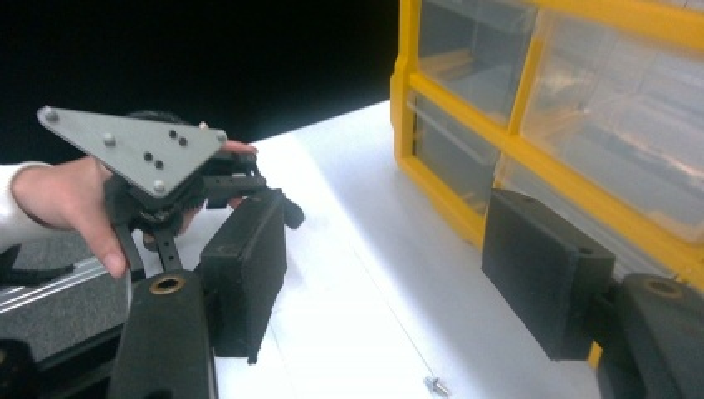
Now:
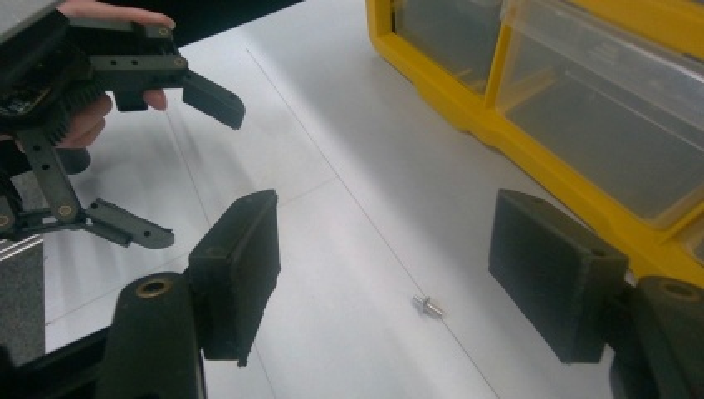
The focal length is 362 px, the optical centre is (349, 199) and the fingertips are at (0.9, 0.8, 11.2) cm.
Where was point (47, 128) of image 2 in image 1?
[172, 228]
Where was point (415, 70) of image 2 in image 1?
[431, 189]
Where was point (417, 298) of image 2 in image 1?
[428, 378]
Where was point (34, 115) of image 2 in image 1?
[167, 220]
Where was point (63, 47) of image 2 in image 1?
[193, 172]
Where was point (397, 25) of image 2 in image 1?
[417, 150]
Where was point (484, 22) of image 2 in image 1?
[482, 162]
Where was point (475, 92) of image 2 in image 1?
[477, 212]
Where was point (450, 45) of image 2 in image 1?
[458, 175]
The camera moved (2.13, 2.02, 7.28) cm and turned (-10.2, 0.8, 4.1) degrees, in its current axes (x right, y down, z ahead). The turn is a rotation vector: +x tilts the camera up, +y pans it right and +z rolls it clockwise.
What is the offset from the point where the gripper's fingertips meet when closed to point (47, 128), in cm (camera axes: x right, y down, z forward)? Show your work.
In image 1: (172, 228)
Lens distortion: small
With the camera's turn undone = (172, 228) rotated by (10.2, -0.8, -4.1) degrees = (166, 176)
Disparity in x = 166 - 47 = 119 px
Pixels from centre = 166 - 349 = -183 px
Depth = (focal length * move right - pixels from centre * move ahead) / disparity = (362 * 2.13 - (-183) * 7.28) / 119 = (771.06 - (-1332.24)) / 119 = 2103.3 / 119 = 17.7 cm
Right of the camera ~ -15.0 cm
Down from the camera ~ -3.5 cm
From the fingertips = (right, down, depth) - fingertips = (-15.0, -3.5, 17.7) - (0.9, 0.8, 11.2) = (-15.9, -4.3, 6.5) cm
Would closing now pinch that exact spot? no
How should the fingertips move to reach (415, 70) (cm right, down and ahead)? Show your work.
In image 1: (431, 189)
Lens distortion: small
With the camera's turn undone = (431, 189) rotated by (10.2, -0.8, -4.1) degrees = (424, 118)
Disparity in y = 118 - 70 = 48 px
Pixels from centre = 118 - 199 = -81 px
Depth = (focal length * move down - pixels from centre * move ahead) / disparity = (362 * 2.02 - (-81) * 7.28) / 48 = (731.24 - (-589.68)) / 48 = 1320.92 / 48 = 27.5 cm
Right of the camera = (x - centre x) * depth / focal length = (415 - 349) * 27.5 / 362 = 5.0 cm
Down from the camera = (y - centre y) * depth / focal length = (70 - 199) * 27.5 / 362 = -9.8 cm
From the fingertips = (right, down, depth) - fingertips = (5.0, -9.8, 27.5) - (0.9, 0.8, 11.2) = (4.1, -10.6, 16.3) cm
Would closing now pinch that exact spot? no
